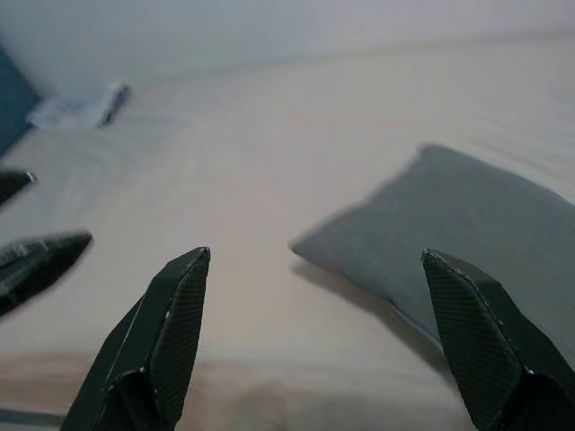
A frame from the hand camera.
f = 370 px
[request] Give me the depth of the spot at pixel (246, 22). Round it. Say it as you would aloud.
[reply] thirty-four inches
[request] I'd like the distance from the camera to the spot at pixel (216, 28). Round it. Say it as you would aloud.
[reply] thirty-five inches
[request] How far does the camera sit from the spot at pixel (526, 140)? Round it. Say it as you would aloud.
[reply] twenty-one inches
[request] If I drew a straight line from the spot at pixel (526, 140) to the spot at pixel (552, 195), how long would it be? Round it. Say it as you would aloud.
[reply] nine inches
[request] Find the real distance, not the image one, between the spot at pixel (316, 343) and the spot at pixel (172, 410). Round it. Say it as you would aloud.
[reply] thirteen inches
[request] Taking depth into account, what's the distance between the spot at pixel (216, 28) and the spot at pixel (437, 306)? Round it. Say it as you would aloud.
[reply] thirty-seven inches
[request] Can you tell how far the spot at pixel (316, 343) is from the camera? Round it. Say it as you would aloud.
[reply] fifteen inches
